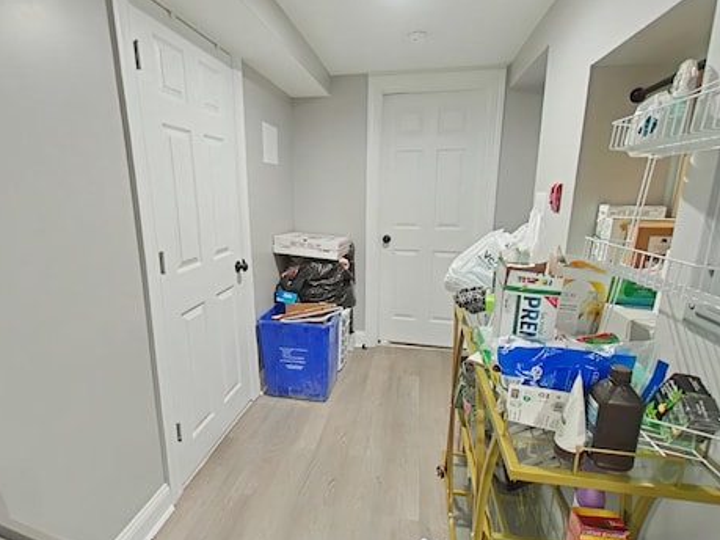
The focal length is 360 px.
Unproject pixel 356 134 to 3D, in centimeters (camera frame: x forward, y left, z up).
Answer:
(297, 3, 110)

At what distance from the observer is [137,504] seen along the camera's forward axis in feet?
4.72

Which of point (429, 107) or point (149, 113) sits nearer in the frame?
point (149, 113)

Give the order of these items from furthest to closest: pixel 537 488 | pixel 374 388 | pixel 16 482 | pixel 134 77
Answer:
pixel 374 388 > pixel 537 488 > pixel 134 77 > pixel 16 482

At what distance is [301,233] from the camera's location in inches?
122

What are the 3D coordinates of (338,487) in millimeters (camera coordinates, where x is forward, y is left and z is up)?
(1760, 111, -1049)

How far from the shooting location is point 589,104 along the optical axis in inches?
56.1

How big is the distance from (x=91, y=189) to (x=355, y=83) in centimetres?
227

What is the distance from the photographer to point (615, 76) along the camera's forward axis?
139 cm

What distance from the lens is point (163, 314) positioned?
5.09ft

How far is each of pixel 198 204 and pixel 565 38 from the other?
6.13 feet

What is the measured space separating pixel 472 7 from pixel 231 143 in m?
1.45

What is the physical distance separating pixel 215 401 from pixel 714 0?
7.97ft

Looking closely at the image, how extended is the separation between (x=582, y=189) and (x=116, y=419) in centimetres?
199

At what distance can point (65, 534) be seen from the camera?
112cm

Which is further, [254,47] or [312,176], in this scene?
[312,176]

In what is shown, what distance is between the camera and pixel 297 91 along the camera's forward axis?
280 centimetres

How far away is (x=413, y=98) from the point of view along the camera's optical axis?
115 inches

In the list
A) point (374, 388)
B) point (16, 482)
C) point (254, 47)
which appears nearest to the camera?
point (16, 482)

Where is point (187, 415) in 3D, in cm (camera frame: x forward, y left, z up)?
(175, 85, -71)

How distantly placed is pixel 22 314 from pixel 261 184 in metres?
1.71

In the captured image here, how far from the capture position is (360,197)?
3060 millimetres
